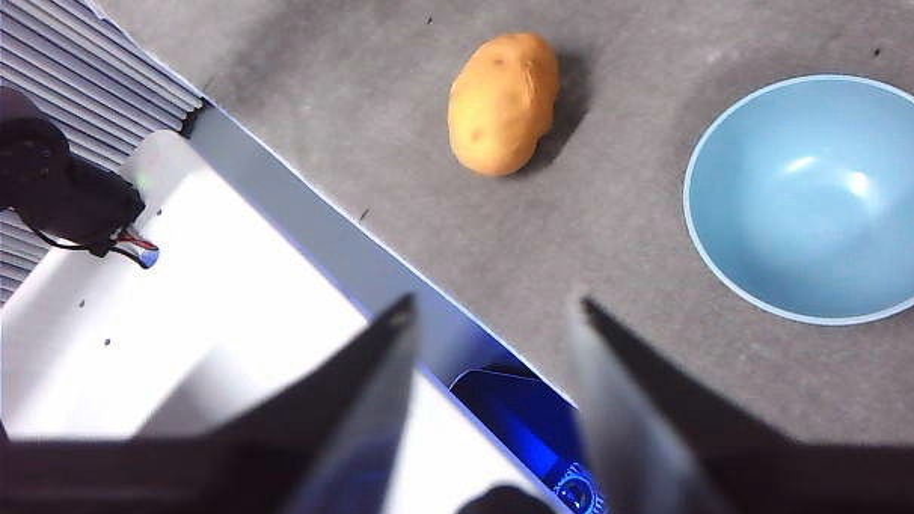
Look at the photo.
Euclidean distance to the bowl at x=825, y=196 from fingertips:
28.8 centimetres
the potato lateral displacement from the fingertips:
right 0.6 centimetres
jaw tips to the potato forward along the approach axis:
27.3 centimetres
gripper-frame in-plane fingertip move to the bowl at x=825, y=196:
right 17.6 centimetres, then down 6.7 centimetres
